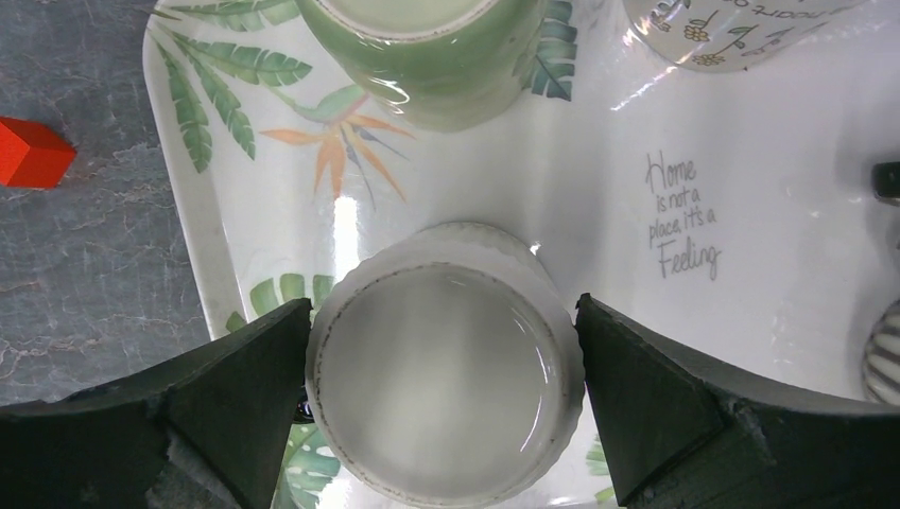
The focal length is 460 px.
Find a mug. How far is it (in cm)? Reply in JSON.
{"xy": [429, 52], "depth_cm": 13.3}
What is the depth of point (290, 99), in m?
0.225
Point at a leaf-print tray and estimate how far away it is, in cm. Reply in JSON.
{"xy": [642, 156], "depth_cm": 21.1}
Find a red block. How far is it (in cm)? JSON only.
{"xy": [35, 153], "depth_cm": 22.4}
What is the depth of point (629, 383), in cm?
10.5
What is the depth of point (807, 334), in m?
0.213
